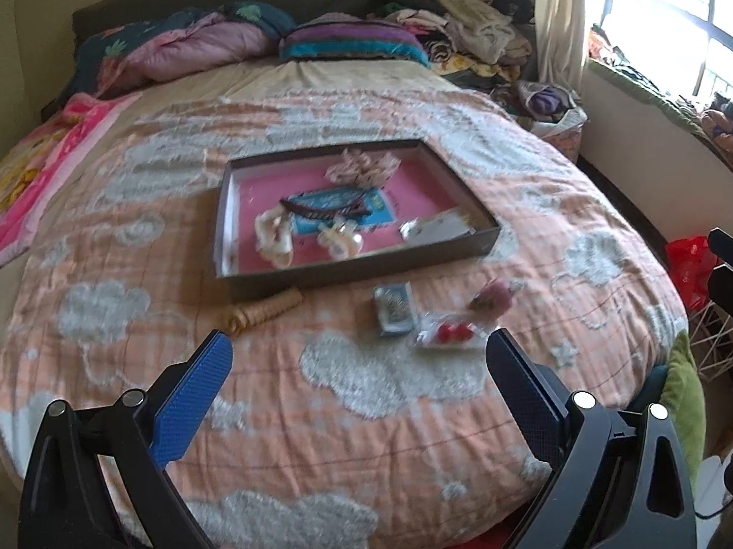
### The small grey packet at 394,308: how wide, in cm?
roughly 3.5 cm

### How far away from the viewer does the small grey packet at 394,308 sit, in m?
Depth: 0.272 m.

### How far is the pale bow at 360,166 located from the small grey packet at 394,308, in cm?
That's roughly 23.1 cm.

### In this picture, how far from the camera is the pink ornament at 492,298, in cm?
About 27.0 cm from the camera.

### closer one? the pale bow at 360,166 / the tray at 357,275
The tray is the nearer one.

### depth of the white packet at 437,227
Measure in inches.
The depth is 13.2 in.

